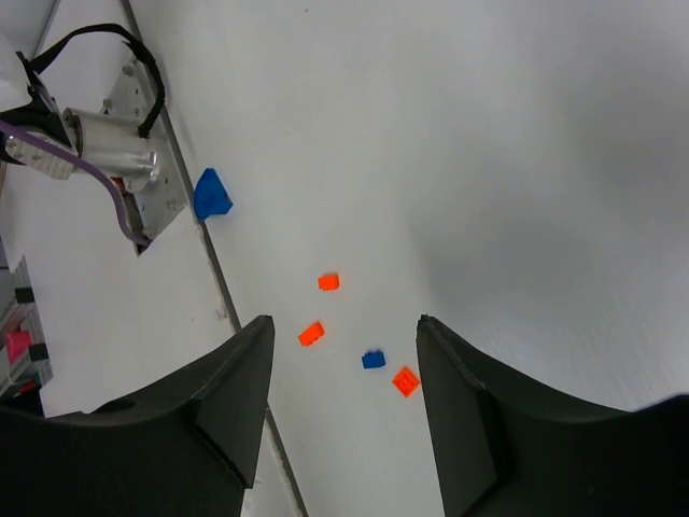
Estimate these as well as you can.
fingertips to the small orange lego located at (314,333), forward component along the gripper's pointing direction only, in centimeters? 10.8
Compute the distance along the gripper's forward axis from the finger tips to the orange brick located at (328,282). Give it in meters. 0.131
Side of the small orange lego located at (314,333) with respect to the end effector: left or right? left
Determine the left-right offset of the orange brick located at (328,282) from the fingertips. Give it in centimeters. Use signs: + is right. -1.5
